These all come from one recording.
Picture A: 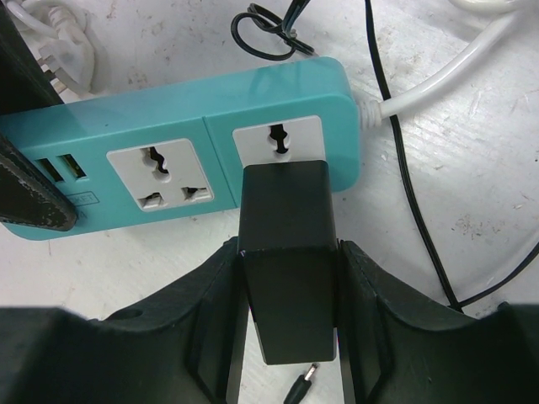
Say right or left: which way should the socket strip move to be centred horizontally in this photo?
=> Right
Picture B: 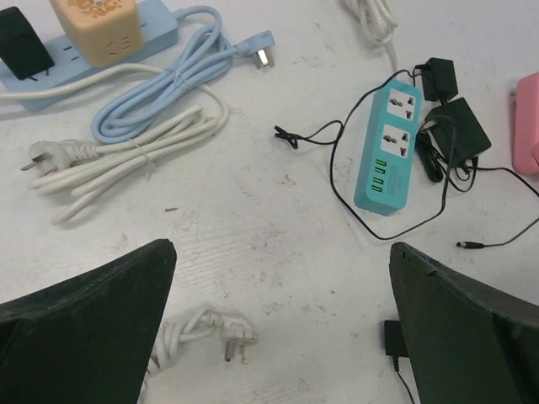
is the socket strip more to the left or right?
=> Right
